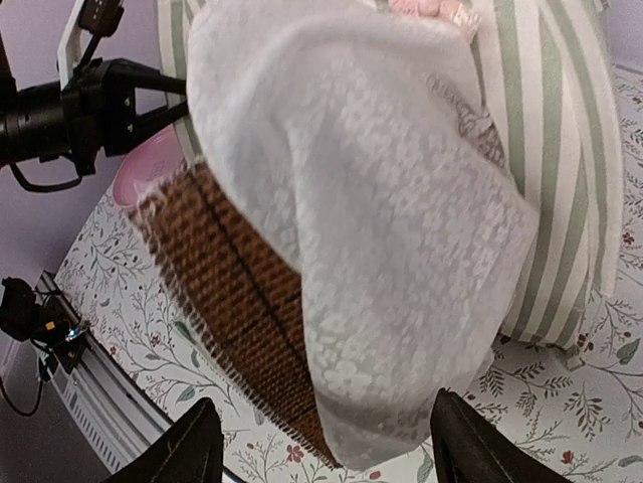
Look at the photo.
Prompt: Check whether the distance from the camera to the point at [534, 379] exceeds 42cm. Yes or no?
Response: no

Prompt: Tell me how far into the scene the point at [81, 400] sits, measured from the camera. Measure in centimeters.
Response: Its depth is about 39.4cm.

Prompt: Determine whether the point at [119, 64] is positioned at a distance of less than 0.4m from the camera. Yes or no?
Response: yes

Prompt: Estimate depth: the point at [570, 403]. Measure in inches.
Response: It's roughly 8.7in from the lens.

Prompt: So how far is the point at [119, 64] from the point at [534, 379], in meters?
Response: Best guess: 0.418m.

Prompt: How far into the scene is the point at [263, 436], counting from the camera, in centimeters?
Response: It's 30.0cm away.

